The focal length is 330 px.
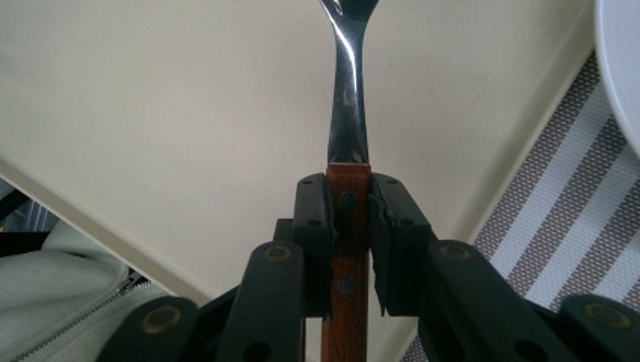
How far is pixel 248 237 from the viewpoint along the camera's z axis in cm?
20.7

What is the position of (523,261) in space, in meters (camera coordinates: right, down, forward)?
(0.102, 0.041, 0.164)

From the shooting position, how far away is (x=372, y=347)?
191mm

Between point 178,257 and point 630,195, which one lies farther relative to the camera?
point 178,257

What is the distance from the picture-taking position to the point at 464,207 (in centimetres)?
16.8

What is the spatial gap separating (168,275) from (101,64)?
152 millimetres

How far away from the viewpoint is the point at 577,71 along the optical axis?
13.8cm

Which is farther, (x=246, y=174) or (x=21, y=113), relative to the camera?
(x=21, y=113)

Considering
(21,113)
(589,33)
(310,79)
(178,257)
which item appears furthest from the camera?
(21,113)

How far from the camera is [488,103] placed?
15.8 centimetres

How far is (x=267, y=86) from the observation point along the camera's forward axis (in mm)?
191

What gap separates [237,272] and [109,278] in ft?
0.468

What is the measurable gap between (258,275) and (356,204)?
0.040 meters

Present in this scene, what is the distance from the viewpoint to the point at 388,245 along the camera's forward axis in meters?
0.077

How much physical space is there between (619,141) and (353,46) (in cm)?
14.0

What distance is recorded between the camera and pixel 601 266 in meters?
0.154

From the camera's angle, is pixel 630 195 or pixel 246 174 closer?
pixel 630 195

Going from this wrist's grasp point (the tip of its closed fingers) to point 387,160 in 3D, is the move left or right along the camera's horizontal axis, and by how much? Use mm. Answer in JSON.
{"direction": "right", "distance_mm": 28}

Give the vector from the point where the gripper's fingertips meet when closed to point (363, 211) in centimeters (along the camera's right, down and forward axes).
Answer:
(0.4, 0.2, -1.8)

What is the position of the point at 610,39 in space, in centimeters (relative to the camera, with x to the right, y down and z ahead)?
(10.3, -5.0, 11.6)

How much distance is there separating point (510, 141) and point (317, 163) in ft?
0.323

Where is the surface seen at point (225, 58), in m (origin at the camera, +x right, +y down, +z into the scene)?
(-0.056, -0.074, 0.197)

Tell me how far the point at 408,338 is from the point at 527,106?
0.447 feet

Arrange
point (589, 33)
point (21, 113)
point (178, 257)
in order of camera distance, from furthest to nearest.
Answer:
point (21, 113) > point (178, 257) > point (589, 33)

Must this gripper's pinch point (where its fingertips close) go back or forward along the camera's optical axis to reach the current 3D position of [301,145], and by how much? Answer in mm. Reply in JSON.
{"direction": "forward", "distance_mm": 77}

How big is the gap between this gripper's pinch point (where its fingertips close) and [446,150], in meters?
0.081

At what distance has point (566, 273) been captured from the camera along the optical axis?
0.521 ft
